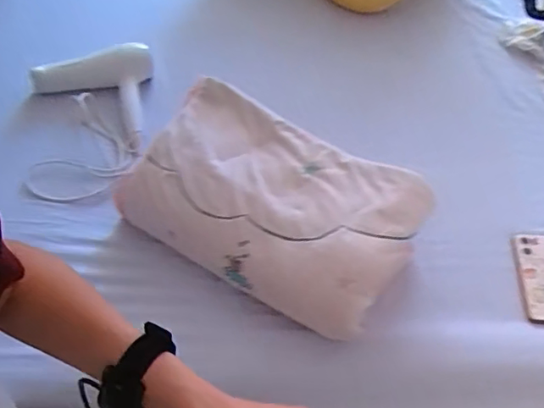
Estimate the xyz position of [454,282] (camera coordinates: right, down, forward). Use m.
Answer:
(0.308, 0.132, 0.930)

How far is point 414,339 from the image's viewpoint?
86.0 centimetres

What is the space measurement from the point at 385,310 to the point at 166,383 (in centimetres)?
55.8

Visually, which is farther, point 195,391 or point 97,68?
point 97,68

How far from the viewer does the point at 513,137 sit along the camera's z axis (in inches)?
48.08

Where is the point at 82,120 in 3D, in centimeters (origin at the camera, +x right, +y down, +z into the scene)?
(-38.7, -17.1, 112.7)

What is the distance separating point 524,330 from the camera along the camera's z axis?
2.898 feet

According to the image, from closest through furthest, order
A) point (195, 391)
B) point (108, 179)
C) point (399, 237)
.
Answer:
point (195, 391) → point (399, 237) → point (108, 179)

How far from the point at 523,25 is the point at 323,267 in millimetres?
860

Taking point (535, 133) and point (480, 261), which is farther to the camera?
point (535, 133)

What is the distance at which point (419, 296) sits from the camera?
90.9cm

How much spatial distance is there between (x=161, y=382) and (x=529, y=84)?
1.16 metres

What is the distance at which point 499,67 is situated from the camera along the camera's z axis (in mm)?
1347

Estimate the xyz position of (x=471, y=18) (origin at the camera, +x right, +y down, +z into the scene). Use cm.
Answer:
(51.0, -47.5, 141.0)

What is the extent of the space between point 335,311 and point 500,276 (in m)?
0.33

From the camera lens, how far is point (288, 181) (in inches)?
34.79

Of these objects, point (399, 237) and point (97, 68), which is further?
point (97, 68)

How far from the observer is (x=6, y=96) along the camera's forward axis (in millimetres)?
1162

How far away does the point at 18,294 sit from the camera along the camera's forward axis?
42.4 centimetres

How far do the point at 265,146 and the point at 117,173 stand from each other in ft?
1.03

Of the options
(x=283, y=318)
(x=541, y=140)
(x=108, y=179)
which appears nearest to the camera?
(x=283, y=318)

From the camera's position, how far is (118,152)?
111.2 centimetres

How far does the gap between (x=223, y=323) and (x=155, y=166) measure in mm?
286
